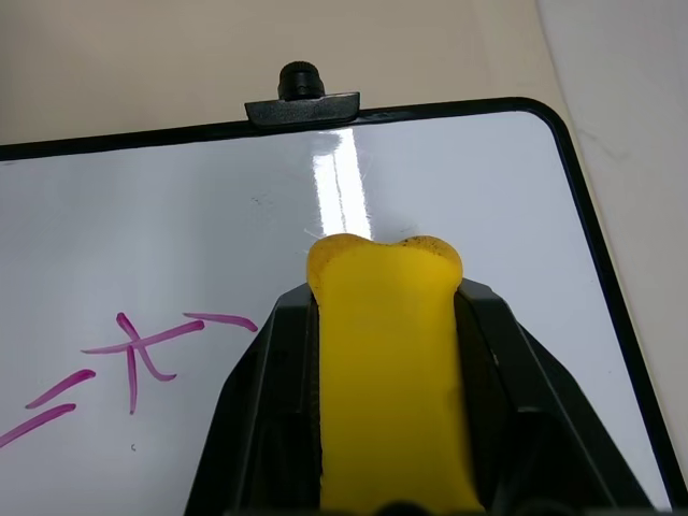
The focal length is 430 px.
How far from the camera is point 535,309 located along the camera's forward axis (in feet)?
0.35

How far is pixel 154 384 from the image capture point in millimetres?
99

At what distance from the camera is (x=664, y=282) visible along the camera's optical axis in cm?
11.8

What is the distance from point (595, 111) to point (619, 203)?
0.03 m

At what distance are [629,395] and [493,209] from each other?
5.7 centimetres

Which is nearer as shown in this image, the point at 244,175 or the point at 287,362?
the point at 287,362

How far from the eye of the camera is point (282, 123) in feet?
0.38

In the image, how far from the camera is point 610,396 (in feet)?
0.34

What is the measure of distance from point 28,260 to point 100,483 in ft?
0.19

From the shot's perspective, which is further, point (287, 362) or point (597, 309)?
point (597, 309)

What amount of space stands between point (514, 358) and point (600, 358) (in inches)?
2.13

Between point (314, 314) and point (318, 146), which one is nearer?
point (314, 314)

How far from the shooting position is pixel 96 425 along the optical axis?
9.7 centimetres

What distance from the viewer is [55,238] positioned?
107 mm

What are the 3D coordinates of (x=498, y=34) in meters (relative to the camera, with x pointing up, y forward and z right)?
(0.074, 0.139, 0.053)

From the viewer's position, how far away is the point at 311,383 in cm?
6.6

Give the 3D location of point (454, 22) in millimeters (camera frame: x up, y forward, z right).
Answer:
(79, 139, 38)

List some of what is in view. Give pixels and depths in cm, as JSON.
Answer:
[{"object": "eraser", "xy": [393, 364], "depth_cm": 7.4}]
